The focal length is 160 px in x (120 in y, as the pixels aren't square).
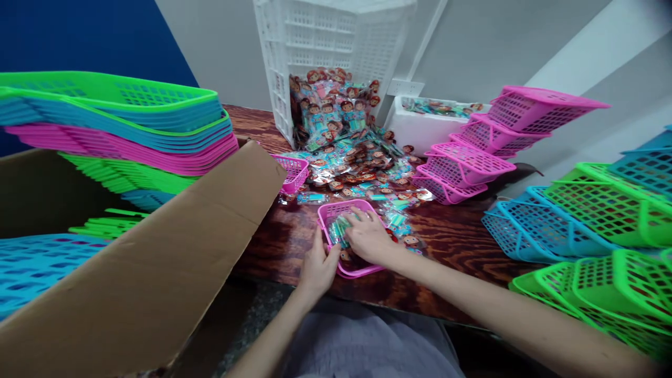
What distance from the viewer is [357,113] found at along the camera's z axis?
0.630 meters

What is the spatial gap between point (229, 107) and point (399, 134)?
116.5cm

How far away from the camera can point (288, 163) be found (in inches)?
24.19

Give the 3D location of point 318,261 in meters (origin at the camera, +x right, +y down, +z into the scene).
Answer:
(-0.023, 0.170, 0.287)

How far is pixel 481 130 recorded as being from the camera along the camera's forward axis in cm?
52.6

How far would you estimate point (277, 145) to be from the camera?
0.805 meters

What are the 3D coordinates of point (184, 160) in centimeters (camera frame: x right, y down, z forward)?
(-19.9, -5.1, 22.2)

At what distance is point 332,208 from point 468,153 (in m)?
0.475

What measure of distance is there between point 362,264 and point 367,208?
0.561 feet

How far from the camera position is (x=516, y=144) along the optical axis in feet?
1.573

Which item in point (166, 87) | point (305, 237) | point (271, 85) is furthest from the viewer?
point (271, 85)

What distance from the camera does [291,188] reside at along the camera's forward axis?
19.71 inches

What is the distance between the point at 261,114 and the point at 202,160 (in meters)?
1.060

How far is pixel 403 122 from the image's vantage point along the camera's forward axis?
68.7 centimetres

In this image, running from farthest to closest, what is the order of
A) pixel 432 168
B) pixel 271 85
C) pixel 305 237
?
pixel 271 85, pixel 432 168, pixel 305 237

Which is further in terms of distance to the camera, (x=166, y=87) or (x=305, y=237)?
(x=305, y=237)

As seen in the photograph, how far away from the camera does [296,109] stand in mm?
624

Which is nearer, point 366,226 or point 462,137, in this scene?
point 366,226

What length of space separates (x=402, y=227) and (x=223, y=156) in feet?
1.636

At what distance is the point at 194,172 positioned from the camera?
0.794 feet

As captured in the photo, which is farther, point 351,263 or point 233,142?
point 351,263

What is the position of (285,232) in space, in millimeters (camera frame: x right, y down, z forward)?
(-125, 160, 446)

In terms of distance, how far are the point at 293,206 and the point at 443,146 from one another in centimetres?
56.0
